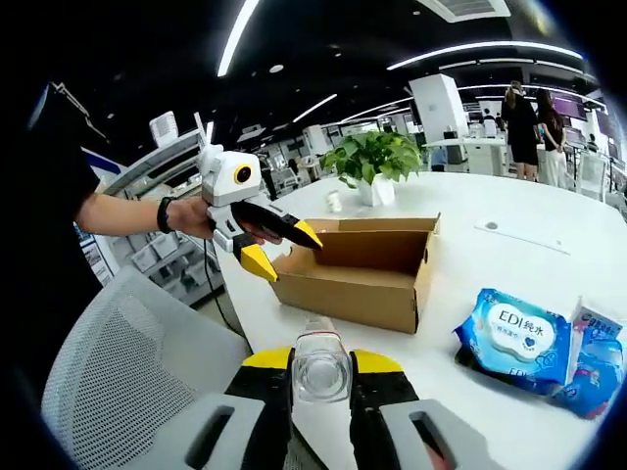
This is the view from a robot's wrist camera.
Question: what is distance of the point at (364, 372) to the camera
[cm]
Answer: 7.7 centimetres.

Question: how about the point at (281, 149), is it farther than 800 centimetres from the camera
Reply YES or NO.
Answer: NO.

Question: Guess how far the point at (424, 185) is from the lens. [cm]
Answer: 85.5 centimetres.

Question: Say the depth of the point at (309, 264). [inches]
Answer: 19.6 inches.

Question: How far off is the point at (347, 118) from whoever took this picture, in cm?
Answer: 521.3 centimetres.

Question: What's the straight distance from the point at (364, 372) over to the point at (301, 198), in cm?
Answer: 140.4 centimetres.

